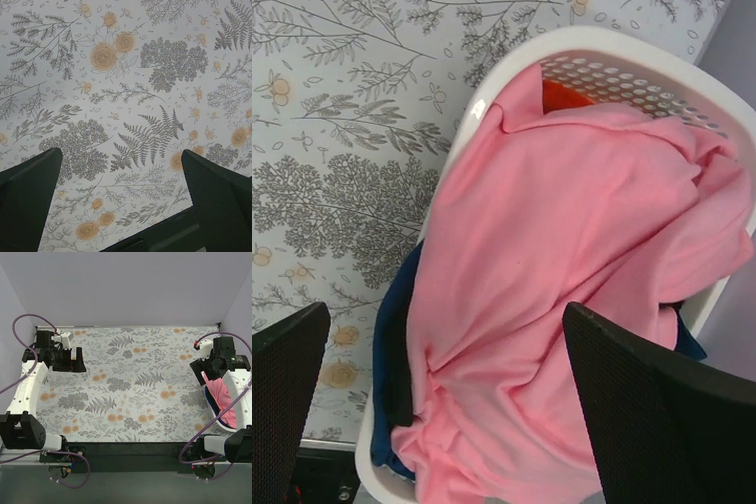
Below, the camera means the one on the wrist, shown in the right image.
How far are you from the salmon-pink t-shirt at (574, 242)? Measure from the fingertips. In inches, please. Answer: 3.9 inches
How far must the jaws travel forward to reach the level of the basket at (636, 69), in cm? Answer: 15.7 centimetres
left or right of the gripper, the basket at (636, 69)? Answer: Right
